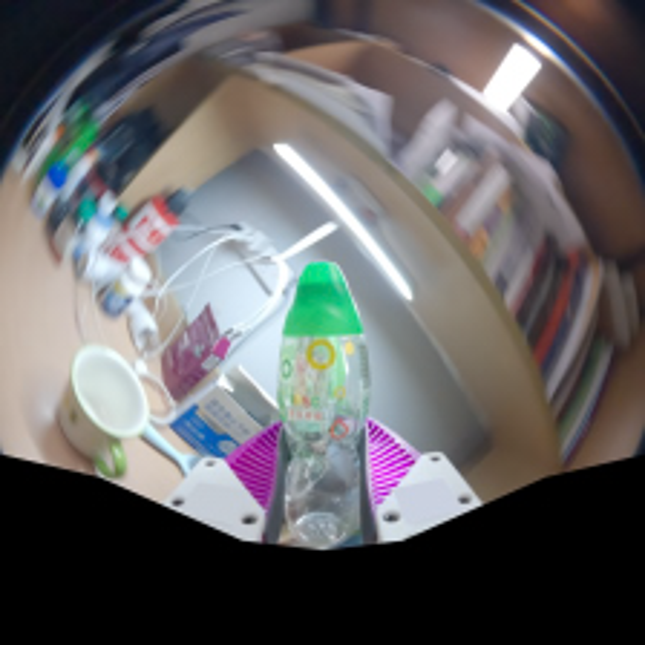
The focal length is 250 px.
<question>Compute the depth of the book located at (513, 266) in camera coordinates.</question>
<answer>~280 millimetres.</answer>
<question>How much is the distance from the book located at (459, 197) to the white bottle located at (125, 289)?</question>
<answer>~519 millimetres.</answer>
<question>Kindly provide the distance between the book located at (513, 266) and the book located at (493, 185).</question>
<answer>~123 millimetres.</answer>
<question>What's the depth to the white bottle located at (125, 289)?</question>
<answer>~311 millimetres.</answer>
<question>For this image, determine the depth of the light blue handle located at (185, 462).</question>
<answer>~278 millimetres.</answer>
